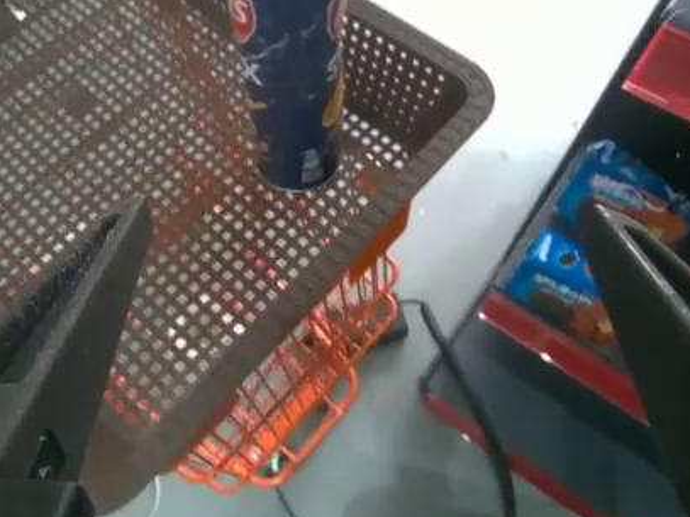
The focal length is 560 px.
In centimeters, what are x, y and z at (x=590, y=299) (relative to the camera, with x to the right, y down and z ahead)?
(28.0, 4.6, 64.5)

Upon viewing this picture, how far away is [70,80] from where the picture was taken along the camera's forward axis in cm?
44.5

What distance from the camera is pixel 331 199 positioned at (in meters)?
0.417

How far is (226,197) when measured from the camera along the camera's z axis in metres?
0.414

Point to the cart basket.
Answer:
(441, 100)

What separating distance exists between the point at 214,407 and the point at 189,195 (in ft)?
0.597

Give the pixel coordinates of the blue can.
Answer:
[289,60]

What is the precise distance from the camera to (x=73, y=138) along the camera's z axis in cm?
42.6

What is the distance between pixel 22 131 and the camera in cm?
42.8

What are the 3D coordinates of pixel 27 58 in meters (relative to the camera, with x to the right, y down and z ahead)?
(-0.267, -0.169, 0.451)

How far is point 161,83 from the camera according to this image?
0.449 m

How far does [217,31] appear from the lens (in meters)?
0.468

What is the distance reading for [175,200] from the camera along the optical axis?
410 mm
